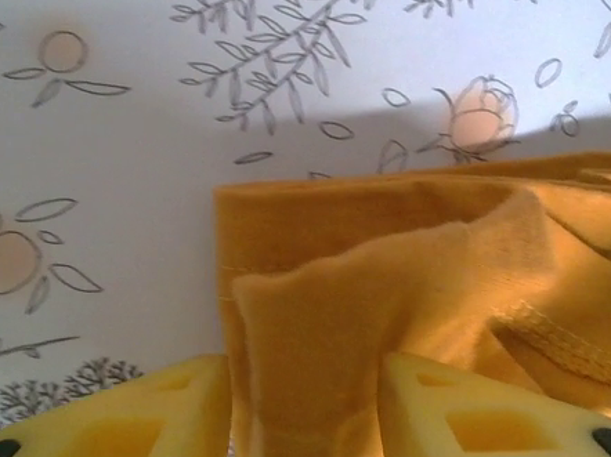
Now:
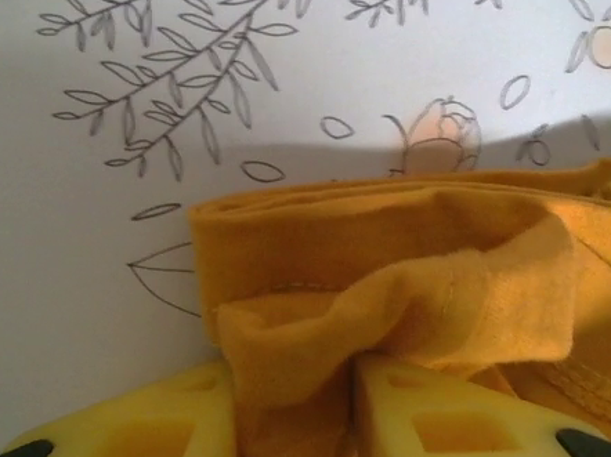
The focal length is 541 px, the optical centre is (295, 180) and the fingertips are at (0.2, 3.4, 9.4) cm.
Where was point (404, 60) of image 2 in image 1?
[452, 44]
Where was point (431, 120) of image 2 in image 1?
[475, 94]
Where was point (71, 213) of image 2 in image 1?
[190, 156]
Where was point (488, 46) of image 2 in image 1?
[525, 34]
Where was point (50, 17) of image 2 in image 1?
[181, 7]
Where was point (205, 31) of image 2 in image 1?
[294, 19]
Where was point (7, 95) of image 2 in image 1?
[148, 65]
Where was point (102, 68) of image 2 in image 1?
[217, 46]
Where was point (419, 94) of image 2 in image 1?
[465, 72]
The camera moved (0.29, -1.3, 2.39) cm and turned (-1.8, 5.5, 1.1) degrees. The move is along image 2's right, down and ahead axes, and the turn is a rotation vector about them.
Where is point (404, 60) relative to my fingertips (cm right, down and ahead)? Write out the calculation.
In image 1: (452, 44)
Lens distortion: small
Corrected for the turn = (452, 44) rotated by (1.8, -5.5, -1.1) degrees = (395, 27)
Shift in y = 27 - 60 = -33 px
Pixels from centre = 27 - 180 = -153 px
Depth = (focal length * move down - pixels from centre * move ahead) / shift = (541 * (-1.3) - (-153) * 2.39) / (-33) = (-703.3 - (-365.67)) / (-33) = -337.63 / (-33) = 10.2 cm
Right of the camera = (x - centre x) * depth / focal length = (404 - 295) * 10.2 / 541 = 2.1 cm
Down from the camera = (y - centre y) * depth / focal length = (60 - 180) * 10.2 / 541 = -2.3 cm
From the fingertips = (right, down, depth) - fingertips = (2.1, -2.3, 10.2) - (0.2, 3.4, 9.4) = (1.9, -5.7, 0.8) cm
Is that point where the fingertips would close? no
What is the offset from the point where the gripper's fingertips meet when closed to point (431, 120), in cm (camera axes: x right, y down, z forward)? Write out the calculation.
In image 1: (475, 94)
Lens distortion: small
Corrected for the turn = (475, 94) rotated by (1.8, -5.5, -1.1) degrees = (418, 76)
Shift in y = 76 - 120 = -44 px
Pixels from centre = 76 - 180 = -104 px
Depth = (focal length * move down - pixels from centre * move ahead) / shift = (541 * (-1.3) - (-104) * 2.39) / (-44) = (-703.3 - (-248.56)) / (-44) = -454.74 / (-44) = 10.3 cm
Right of the camera = (x - centre x) * depth / focal length = (431 - 295) * 10.3 / 541 = 2.6 cm
Down from the camera = (y - centre y) * depth / focal length = (120 - 180) * 10.3 / 541 = -1.1 cm
From the fingertips = (right, down, depth) - fingertips = (2.6, -1.1, 10.3) - (0.2, 3.4, 9.4) = (2.4, -4.5, 0.9) cm
Is that point where the fingertips would close? no
